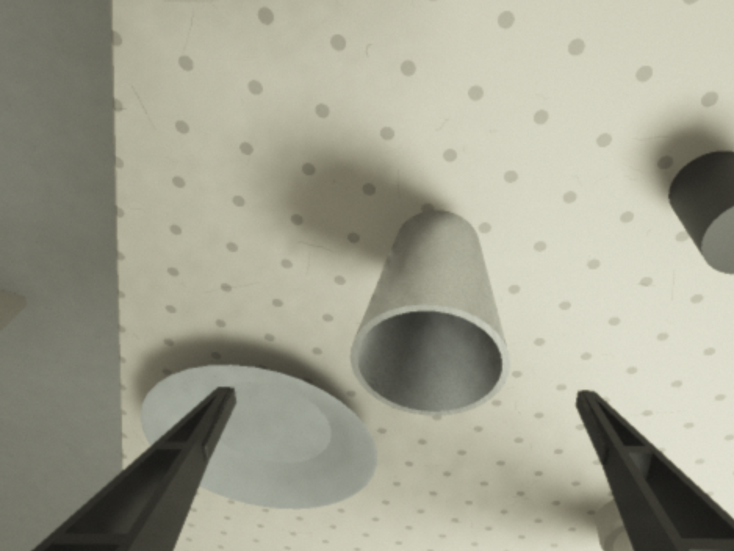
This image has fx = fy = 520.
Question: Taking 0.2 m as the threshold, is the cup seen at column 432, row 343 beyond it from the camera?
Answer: Yes

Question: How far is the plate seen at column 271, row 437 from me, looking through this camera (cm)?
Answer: 40.6 cm

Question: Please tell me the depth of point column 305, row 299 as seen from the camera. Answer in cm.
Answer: 31.9 cm

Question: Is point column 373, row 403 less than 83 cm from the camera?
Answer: Yes

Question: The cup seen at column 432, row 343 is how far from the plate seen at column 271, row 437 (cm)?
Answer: 20.2 cm

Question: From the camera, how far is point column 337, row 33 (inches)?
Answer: 8.7 in

